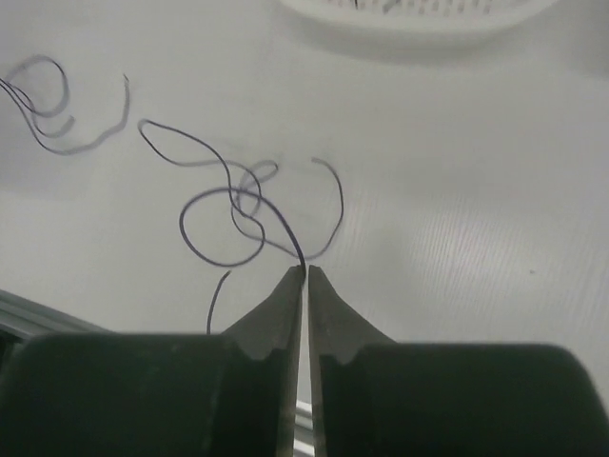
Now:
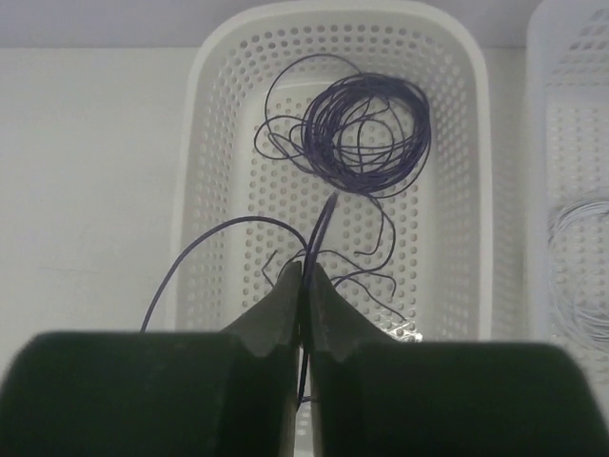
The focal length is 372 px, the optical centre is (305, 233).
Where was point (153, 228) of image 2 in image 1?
out of view
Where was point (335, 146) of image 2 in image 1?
out of view
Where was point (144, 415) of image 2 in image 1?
on the gripper
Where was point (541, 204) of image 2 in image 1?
out of view
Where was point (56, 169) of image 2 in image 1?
out of view
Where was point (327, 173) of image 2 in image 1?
out of view
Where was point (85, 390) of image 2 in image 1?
on the gripper
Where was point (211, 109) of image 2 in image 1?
out of view
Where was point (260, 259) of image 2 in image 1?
out of view
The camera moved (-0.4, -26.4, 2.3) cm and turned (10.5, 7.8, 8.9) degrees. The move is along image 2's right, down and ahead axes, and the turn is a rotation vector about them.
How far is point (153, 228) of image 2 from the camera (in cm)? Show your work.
Same point in image 1: out of view, so can't triangulate
Estimated depth ≈ 38.9 cm
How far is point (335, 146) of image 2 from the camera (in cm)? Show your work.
Same point in image 1: out of view, so can't triangulate
Estimated depth ≈ 36.7 cm
